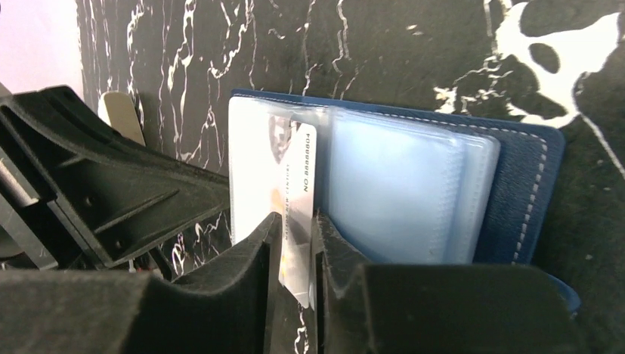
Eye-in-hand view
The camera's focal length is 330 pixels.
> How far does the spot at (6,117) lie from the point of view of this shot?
It's 15.2cm away.
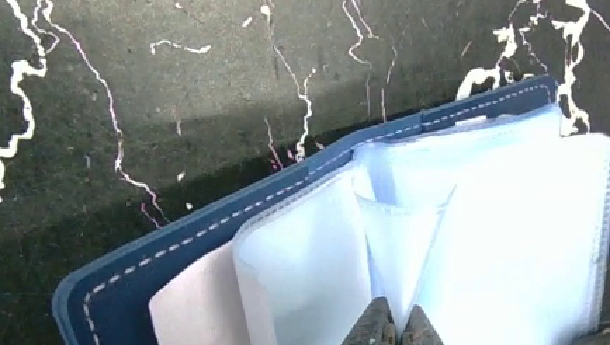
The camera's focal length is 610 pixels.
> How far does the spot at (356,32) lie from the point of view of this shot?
It's 16.4cm away.
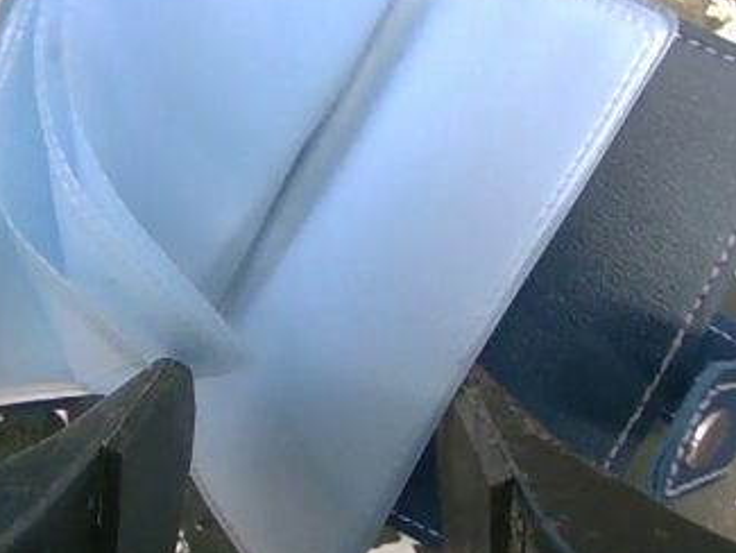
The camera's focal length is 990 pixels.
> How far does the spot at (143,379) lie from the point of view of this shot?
It's 13.2cm away.
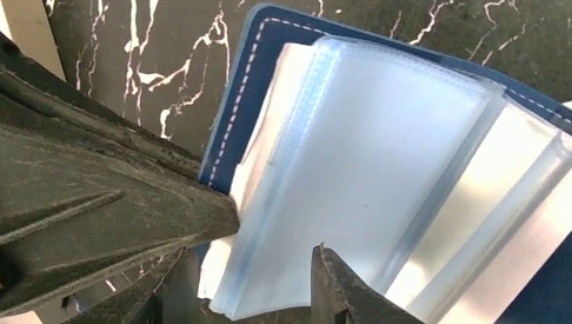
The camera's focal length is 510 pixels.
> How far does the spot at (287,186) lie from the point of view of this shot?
It's 14.5cm away.
